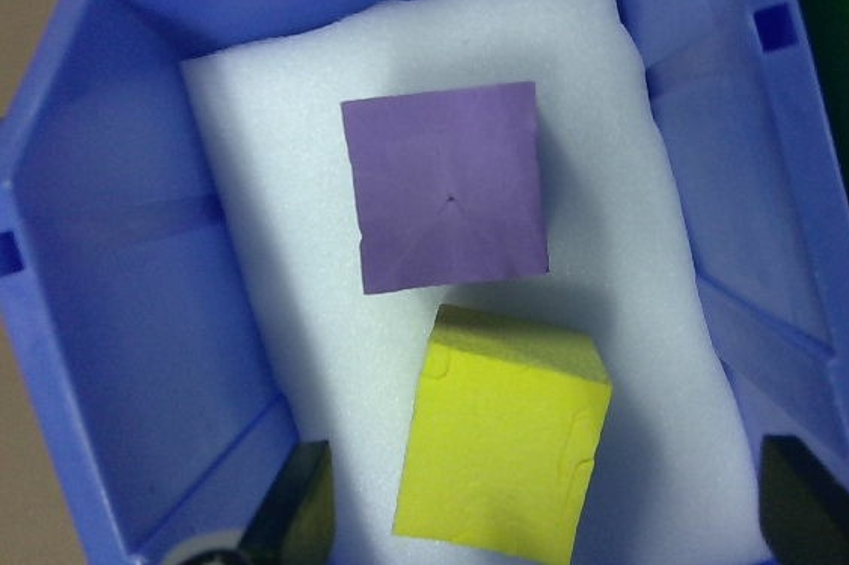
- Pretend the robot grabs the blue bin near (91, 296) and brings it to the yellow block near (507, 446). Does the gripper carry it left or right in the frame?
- right
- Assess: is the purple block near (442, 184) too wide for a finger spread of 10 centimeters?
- no
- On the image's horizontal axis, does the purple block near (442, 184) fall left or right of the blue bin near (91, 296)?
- right
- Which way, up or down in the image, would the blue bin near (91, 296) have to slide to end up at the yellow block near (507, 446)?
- down
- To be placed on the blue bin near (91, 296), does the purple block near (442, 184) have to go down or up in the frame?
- down
